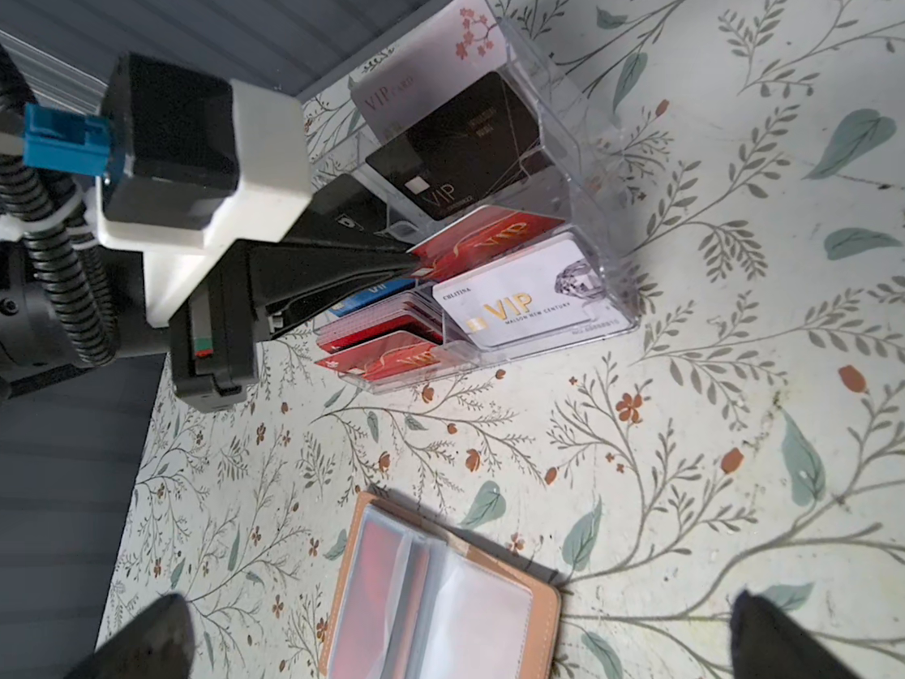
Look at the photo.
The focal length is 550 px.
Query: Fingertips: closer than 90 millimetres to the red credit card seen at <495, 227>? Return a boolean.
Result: false
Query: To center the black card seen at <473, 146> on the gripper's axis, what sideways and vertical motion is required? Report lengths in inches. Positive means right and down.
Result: (0.3, -1.5)
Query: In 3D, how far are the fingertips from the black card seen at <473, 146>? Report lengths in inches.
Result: 8.1
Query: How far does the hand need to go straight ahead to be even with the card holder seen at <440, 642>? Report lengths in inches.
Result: 4.5
